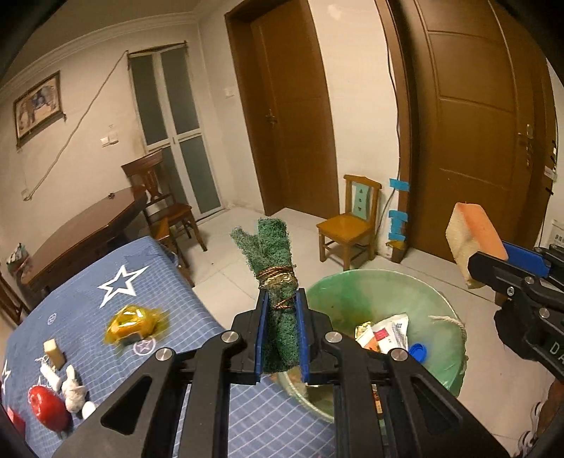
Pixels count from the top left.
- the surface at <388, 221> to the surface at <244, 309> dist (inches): 38.2
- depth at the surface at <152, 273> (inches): 14.8
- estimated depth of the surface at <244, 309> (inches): 45.3
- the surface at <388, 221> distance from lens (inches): 45.2
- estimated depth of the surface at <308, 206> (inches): 75.6
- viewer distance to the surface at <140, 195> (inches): 40.8
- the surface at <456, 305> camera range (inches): 33.3
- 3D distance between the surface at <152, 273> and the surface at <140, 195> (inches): 36.3
